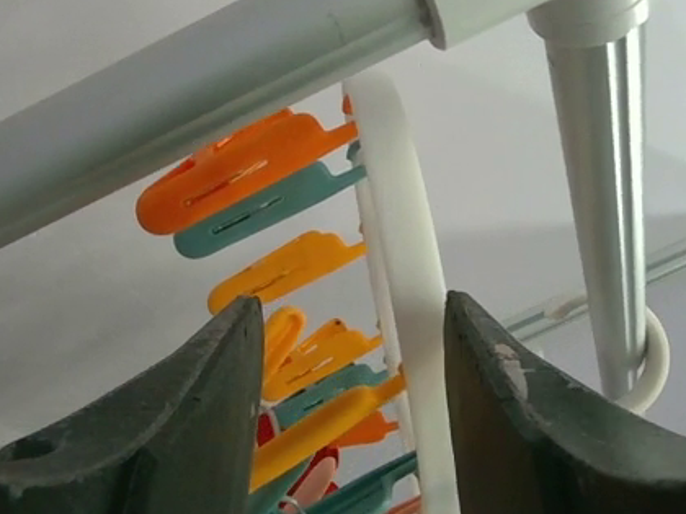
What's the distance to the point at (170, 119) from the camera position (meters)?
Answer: Approximately 0.118 meters
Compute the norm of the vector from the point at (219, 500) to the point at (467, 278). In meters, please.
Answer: Approximately 0.709 meters
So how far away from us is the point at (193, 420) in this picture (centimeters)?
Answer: Approximately 8.6 centimeters
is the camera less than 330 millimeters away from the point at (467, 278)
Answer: No
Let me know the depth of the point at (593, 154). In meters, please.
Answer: Approximately 0.161 meters
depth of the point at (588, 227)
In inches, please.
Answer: Approximately 7.6 inches
